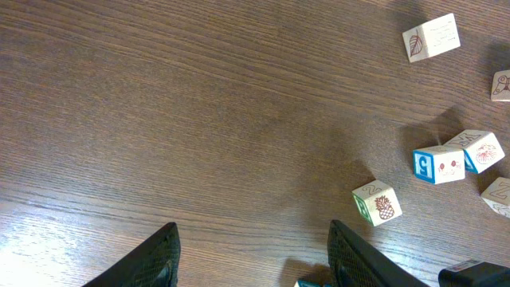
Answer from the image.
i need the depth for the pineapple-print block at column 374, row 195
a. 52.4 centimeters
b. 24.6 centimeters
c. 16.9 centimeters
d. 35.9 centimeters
b. 24.6 centimeters
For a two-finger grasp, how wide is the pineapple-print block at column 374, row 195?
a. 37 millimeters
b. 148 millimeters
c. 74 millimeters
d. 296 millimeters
a. 37 millimeters
